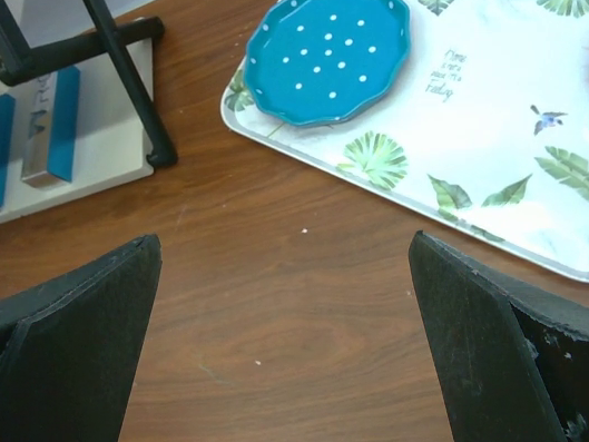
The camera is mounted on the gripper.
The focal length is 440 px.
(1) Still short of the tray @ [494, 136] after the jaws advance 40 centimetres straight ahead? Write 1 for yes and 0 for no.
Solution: 0
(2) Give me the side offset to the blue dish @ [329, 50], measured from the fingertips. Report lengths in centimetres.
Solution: Right: 5 centimetres
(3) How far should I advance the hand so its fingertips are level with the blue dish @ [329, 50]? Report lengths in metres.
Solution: 0.36 metres
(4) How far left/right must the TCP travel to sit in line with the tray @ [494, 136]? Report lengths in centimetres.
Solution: Right: 20 centimetres
